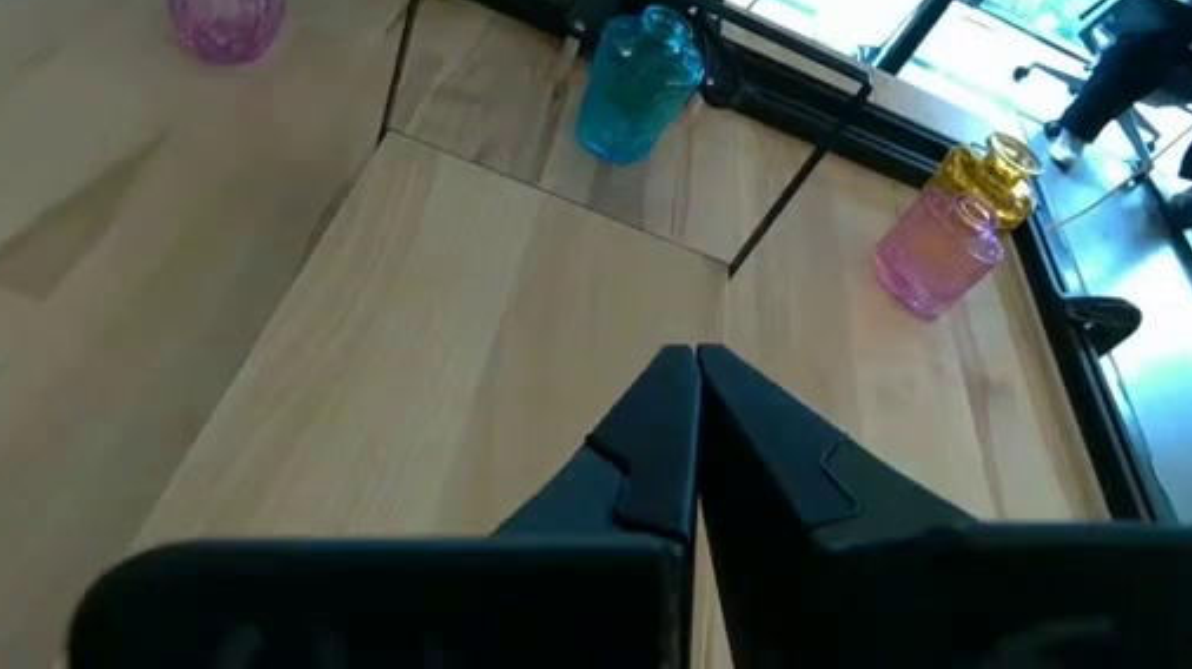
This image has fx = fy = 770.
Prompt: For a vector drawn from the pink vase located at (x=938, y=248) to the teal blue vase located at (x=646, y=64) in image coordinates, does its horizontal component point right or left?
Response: left

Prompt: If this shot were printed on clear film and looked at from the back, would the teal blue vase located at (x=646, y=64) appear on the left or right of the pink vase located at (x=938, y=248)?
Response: right

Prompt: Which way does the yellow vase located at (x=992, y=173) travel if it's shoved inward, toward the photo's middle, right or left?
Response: left

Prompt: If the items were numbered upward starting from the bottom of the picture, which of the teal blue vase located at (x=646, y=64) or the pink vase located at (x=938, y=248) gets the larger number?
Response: the teal blue vase

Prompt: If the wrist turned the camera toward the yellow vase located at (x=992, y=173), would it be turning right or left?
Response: right

